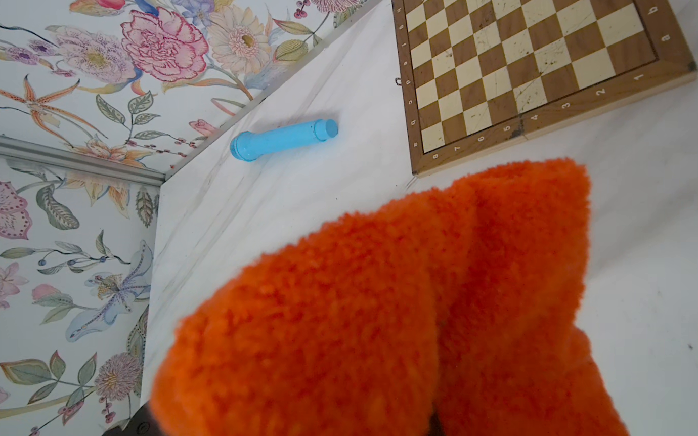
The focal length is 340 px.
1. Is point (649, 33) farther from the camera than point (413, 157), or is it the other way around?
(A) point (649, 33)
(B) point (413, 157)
B
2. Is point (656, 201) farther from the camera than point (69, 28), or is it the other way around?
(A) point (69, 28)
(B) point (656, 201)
A
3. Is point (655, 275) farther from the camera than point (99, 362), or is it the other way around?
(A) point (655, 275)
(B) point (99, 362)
B
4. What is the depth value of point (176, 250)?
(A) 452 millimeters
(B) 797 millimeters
B
